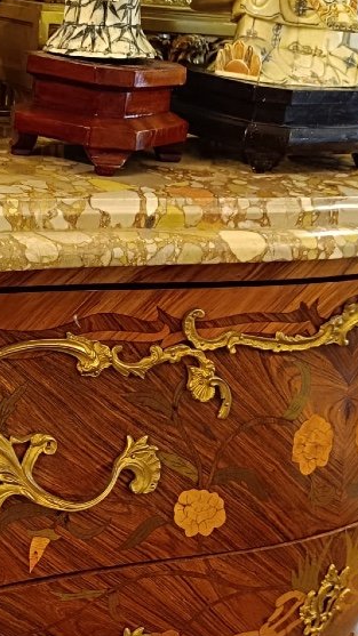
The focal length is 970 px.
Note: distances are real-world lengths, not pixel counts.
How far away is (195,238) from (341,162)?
1.13 feet

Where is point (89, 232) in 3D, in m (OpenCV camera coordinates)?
(-0.07, -0.06, 0.72)

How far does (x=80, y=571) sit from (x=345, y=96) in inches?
19.9

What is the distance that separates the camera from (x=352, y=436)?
965 millimetres

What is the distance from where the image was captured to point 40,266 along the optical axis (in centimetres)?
68

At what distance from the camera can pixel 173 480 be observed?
85 cm

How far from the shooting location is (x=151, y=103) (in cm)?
86

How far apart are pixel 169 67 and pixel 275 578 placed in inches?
19.6

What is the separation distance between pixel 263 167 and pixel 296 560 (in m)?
0.39

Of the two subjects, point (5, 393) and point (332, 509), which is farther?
point (332, 509)

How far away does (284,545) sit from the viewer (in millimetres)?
960

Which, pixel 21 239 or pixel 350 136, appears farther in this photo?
pixel 350 136

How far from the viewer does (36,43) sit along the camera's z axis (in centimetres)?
101

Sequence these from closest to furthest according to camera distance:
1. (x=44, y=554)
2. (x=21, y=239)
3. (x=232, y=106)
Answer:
(x=21, y=239)
(x=44, y=554)
(x=232, y=106)

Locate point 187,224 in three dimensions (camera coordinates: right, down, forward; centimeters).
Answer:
(1, -7, 76)

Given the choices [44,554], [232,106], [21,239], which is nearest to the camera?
[21,239]

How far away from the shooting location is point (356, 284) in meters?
0.90

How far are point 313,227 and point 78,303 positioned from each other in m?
0.21

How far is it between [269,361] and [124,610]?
0.26m

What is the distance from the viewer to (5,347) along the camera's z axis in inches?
28.5

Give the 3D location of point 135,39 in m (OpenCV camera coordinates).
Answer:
(-0.04, -0.24, 0.89)

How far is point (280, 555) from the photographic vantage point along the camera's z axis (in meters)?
0.96

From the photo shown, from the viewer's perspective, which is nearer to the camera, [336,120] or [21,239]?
[21,239]
